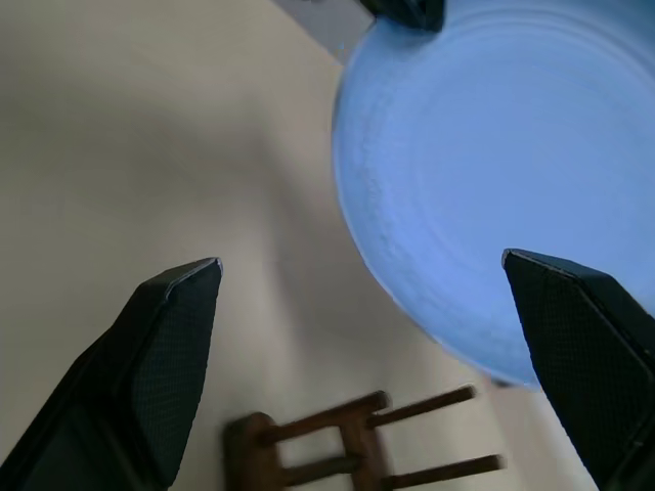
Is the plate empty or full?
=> empty
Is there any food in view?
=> No, there is no food in view.
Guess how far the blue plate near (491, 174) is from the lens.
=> 18.8 cm
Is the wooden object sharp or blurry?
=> blurry
